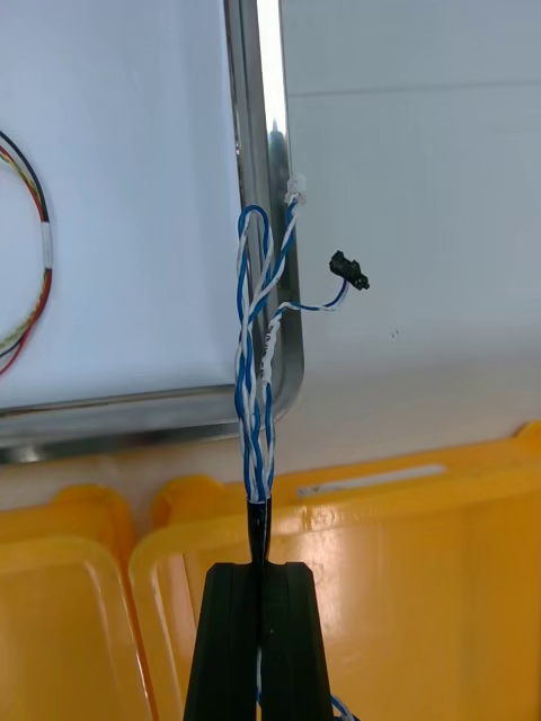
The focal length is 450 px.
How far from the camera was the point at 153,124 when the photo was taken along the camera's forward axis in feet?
0.77

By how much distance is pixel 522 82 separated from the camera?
10.09 inches

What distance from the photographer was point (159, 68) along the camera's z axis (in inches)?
8.98

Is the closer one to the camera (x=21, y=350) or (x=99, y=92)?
(x=99, y=92)

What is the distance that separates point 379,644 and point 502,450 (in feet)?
0.58

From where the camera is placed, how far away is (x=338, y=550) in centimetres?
30.7

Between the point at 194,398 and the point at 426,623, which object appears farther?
the point at 426,623

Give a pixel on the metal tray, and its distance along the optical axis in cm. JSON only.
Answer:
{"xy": [255, 135], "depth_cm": 22.7}

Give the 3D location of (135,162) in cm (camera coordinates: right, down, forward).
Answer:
(-6.7, -10.6, 23.7)

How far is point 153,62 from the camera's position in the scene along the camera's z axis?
0.23m

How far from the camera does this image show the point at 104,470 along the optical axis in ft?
0.90

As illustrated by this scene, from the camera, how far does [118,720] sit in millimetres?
314

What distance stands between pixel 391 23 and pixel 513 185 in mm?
117

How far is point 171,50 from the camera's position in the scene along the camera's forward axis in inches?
8.93

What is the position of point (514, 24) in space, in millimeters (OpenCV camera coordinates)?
(142, -189, 247)

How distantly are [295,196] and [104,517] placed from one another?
0.697 ft

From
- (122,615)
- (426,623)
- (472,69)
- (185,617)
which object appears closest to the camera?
(122,615)

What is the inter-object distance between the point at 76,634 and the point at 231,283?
255 millimetres
